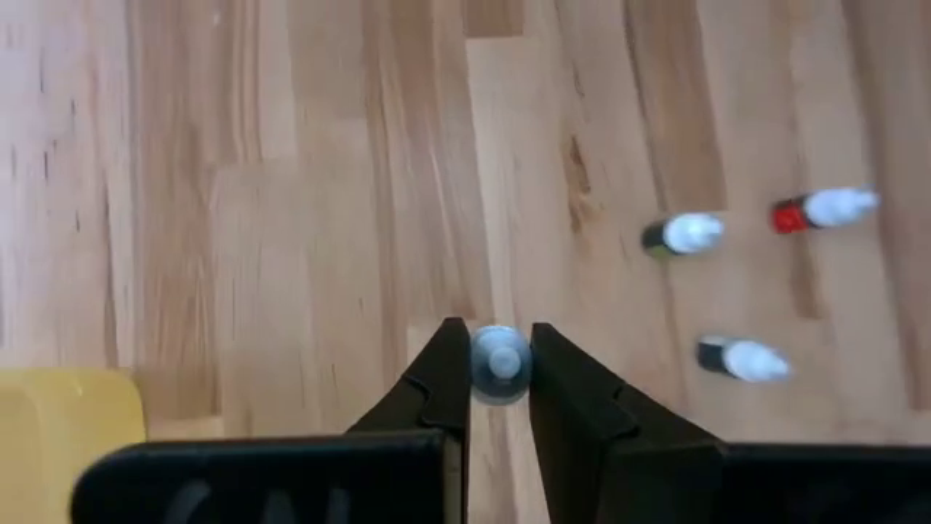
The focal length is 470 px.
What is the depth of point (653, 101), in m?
0.250
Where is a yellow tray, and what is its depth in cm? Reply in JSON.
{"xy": [69, 408], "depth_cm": 16.3}
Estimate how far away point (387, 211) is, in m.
0.231
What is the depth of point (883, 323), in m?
0.255
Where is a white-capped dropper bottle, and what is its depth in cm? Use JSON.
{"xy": [502, 361], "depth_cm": 9.2}
